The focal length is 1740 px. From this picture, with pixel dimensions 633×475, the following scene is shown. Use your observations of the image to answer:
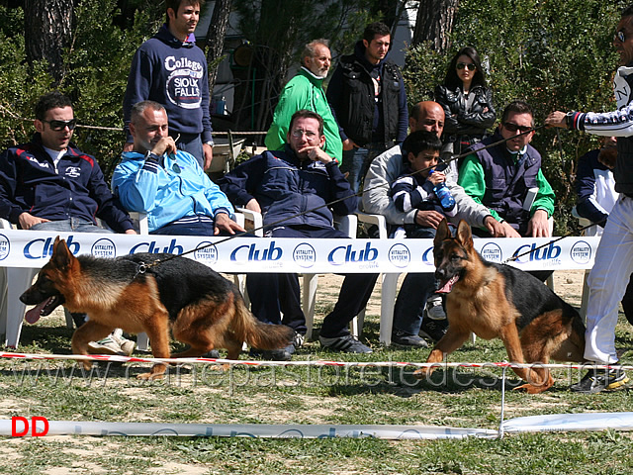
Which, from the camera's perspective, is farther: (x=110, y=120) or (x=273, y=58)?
(x=273, y=58)

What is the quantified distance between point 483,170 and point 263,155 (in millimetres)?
2121

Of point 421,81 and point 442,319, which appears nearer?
point 442,319

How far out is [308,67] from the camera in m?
17.4

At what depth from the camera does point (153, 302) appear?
11477 mm

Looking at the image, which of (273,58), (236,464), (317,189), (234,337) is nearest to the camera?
(236,464)

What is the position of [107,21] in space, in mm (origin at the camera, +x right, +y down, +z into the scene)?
(-2841, -2935, 23656)

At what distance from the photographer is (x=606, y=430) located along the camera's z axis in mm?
9398

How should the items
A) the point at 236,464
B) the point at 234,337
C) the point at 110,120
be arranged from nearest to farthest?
1. the point at 236,464
2. the point at 234,337
3. the point at 110,120

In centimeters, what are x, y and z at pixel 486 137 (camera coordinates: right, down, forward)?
(167, -99, 1717)

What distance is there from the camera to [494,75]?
24312mm

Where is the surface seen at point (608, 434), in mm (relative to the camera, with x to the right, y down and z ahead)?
(1557, 1051, 9281)

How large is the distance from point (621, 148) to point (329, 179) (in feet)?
14.2

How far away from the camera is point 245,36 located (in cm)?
3631

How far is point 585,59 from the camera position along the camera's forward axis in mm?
24219

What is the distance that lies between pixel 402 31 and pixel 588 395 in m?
32.2

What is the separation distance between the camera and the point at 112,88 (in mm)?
23156

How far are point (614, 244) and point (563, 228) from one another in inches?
572

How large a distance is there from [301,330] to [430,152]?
2012 millimetres

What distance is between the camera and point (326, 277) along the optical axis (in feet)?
74.1

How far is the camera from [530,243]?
48.4 ft

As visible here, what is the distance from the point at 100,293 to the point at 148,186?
2426 millimetres

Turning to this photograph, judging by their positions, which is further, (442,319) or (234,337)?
(442,319)
